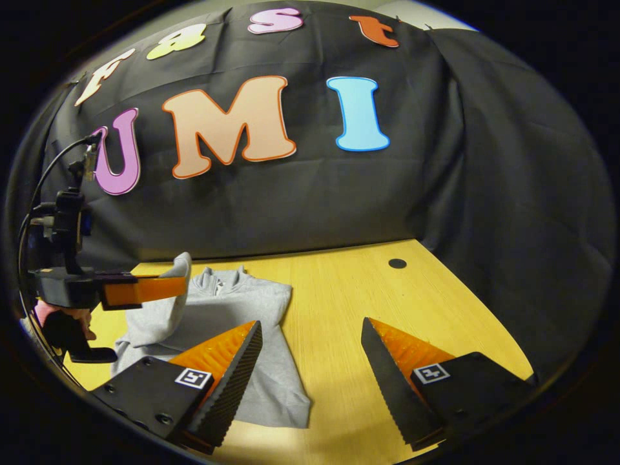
the point at (445, 192) vs the sweatshirt at (262, 363) nearer: The sweatshirt at (262, 363).
front-most of the point at (274, 343), the point at (225, 230): The point at (274, 343).
nearer to lens (the point at (194, 161) / the point at (285, 363)): The point at (285, 363).
